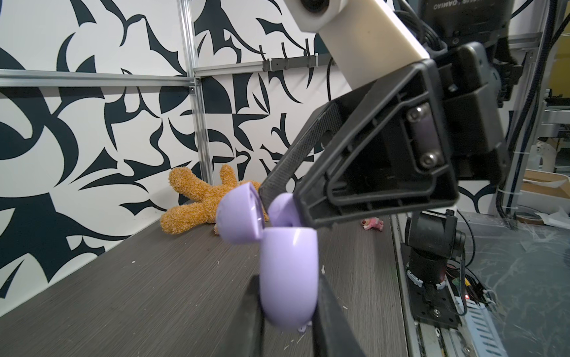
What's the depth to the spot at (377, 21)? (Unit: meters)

about 0.113 meters

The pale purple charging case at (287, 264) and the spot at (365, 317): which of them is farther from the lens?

the spot at (365, 317)

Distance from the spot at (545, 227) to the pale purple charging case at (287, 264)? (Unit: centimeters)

about 87.1 centimeters

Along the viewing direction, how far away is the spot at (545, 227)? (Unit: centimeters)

about 59.1 centimeters

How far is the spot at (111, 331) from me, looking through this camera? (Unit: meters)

about 0.401 meters

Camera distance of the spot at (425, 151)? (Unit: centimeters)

about 10.7 centimeters

